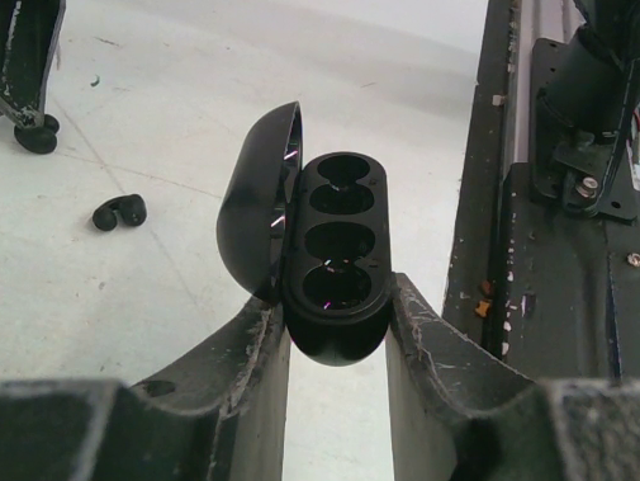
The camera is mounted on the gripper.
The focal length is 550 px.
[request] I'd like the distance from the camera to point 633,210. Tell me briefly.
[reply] Estimated at 13.4 inches.
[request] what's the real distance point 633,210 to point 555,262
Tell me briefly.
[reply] Just about 3.0 inches.
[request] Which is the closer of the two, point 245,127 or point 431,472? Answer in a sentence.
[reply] I'd say point 431,472.
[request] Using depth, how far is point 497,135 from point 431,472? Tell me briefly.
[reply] Straight line: 14.7 inches.
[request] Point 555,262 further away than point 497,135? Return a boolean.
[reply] False
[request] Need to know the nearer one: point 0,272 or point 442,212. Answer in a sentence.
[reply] Point 0,272 is nearer.
